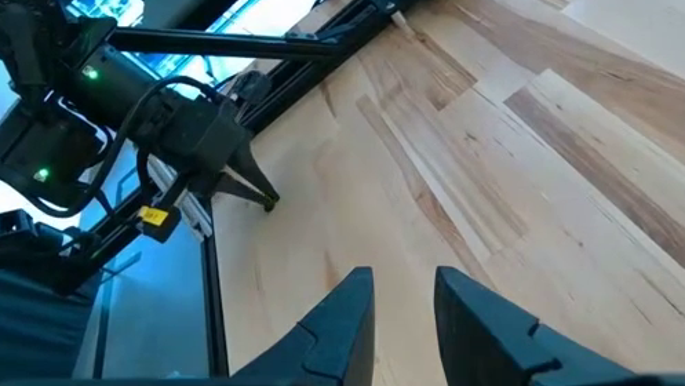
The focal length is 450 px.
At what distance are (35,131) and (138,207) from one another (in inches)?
10.95

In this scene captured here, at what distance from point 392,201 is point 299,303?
0.116 m

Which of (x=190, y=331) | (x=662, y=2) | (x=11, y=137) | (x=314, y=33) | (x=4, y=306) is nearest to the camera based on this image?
(x=662, y=2)

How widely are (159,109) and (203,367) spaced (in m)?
0.230

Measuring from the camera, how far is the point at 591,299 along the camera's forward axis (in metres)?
0.243

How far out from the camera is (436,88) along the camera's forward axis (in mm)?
422

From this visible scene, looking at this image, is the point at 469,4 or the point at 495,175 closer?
the point at 495,175

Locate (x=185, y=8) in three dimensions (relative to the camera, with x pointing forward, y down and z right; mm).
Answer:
(916, -366, -312)

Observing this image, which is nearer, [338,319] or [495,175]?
[338,319]

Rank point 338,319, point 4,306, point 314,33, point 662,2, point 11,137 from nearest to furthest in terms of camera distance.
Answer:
point 338,319 < point 662,2 < point 11,137 < point 314,33 < point 4,306

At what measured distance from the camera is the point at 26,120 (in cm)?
35.4

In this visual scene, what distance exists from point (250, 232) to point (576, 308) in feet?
1.074

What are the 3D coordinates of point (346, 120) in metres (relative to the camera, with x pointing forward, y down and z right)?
(0.481, -0.077, 0.005)

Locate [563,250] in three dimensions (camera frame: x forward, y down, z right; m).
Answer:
(0.269, 0.036, 0.137)

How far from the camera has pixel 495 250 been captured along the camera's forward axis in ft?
0.973

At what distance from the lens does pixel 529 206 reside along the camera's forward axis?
0.980 feet

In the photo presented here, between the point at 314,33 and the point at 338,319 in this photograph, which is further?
the point at 314,33

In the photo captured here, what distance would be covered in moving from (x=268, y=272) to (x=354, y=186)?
0.115 metres

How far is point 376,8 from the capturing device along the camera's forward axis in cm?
52.6

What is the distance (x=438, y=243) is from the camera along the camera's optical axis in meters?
0.326

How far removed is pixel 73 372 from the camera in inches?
81.28

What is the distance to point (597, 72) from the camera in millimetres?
324

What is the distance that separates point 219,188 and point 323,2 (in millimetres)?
365
